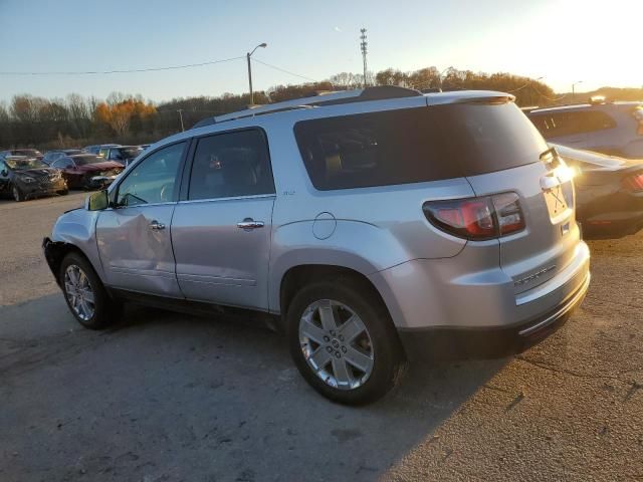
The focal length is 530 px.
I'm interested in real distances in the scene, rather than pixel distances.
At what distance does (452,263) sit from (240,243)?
1.50 m

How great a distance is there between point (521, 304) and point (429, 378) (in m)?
1.01

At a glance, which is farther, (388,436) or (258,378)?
(258,378)

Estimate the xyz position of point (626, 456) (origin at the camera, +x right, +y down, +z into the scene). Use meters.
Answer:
(1.47, 1.04, 2.57)

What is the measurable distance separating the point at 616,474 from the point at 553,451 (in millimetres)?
290

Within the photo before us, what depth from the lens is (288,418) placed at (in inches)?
126

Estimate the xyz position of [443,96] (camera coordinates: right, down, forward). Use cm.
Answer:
(70, -83, 307)

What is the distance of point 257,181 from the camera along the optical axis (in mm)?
3555

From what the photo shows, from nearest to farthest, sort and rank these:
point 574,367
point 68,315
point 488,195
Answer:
point 488,195, point 574,367, point 68,315

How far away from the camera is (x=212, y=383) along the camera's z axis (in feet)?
12.4

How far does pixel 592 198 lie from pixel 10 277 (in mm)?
7481

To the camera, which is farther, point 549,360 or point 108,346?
point 108,346

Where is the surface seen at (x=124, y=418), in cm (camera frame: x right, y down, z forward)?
(-125, 112, 338)

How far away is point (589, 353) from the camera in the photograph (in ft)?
11.9

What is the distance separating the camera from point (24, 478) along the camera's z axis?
2873 millimetres

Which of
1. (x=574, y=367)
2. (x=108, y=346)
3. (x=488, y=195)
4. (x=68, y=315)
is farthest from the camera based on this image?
(x=68, y=315)

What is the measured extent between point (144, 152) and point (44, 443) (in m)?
2.34

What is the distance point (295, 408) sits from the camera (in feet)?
10.9

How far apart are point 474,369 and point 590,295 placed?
5.90 feet

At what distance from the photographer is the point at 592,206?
18.2 feet

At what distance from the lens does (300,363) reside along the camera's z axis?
3418mm

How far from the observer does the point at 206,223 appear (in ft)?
12.4

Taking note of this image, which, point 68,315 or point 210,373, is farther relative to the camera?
point 68,315
